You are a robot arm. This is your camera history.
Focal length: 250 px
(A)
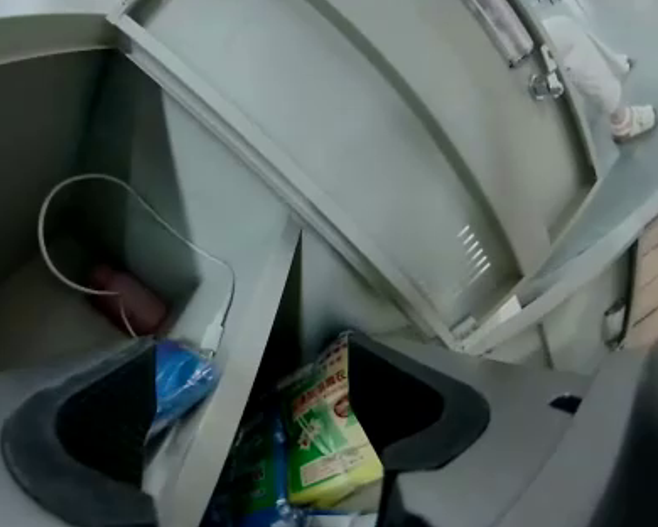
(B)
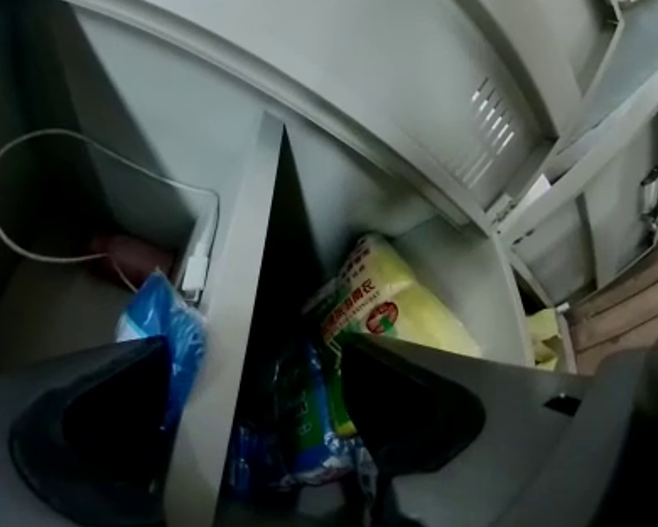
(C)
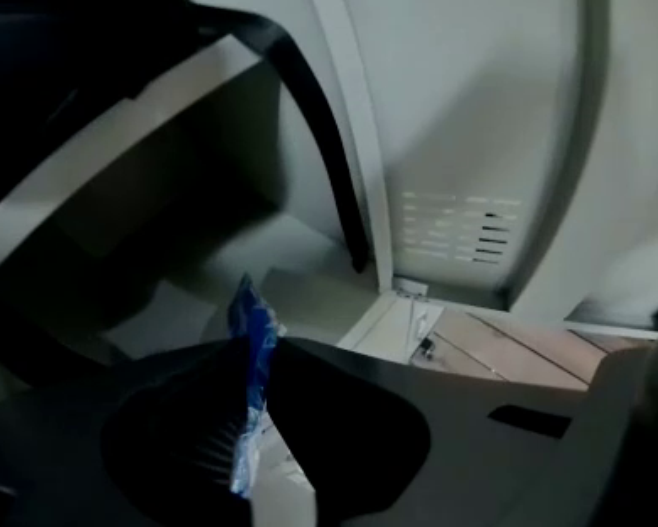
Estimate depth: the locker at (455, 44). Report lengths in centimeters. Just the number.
7.8
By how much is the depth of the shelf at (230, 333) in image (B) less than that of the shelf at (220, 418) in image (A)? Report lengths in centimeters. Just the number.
2.2
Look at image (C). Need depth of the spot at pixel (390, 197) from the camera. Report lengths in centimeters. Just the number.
15.8
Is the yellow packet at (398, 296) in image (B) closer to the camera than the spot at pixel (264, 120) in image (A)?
no
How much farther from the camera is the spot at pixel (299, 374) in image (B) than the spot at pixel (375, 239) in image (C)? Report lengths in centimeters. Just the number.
12.3
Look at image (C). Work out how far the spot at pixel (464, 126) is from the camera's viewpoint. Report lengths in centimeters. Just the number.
10.5
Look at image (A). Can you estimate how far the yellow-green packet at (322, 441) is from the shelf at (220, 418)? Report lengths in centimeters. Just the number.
16.7
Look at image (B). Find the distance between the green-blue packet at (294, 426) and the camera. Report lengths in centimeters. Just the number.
27.3
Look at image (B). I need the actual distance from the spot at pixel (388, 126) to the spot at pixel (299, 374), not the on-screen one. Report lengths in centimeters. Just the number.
27.7
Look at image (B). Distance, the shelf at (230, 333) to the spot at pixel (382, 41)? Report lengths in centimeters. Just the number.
16.2
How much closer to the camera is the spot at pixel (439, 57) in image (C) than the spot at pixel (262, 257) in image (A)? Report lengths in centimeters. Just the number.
12.5
